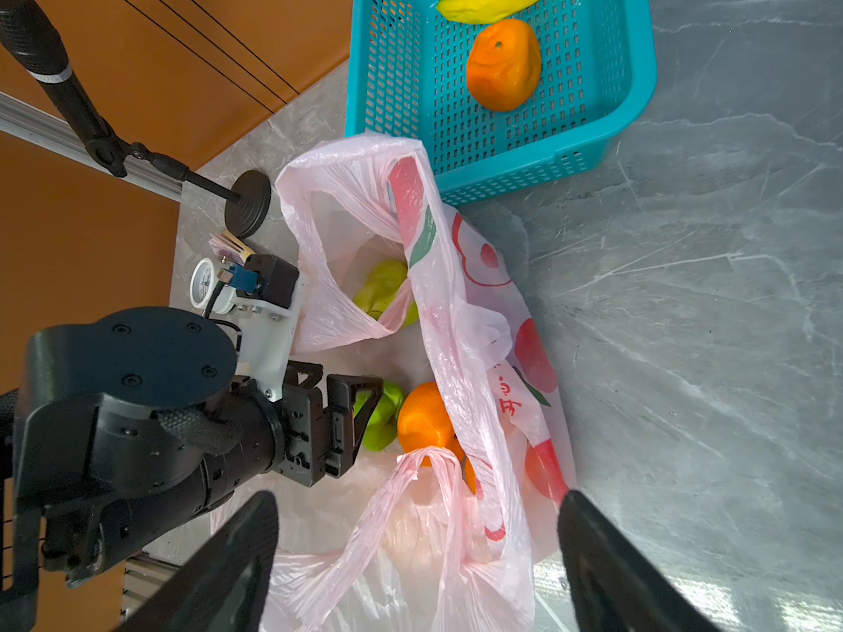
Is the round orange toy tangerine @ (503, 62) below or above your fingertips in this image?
above

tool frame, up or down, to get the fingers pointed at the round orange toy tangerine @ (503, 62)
up

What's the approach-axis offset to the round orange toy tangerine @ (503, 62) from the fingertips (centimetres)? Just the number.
34.3

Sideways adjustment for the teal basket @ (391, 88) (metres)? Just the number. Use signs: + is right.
-0.023

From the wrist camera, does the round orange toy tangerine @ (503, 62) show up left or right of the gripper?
right

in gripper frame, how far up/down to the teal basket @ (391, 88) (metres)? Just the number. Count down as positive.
-0.114

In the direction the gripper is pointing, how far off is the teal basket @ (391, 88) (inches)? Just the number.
16.3

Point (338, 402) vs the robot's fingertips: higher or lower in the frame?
higher

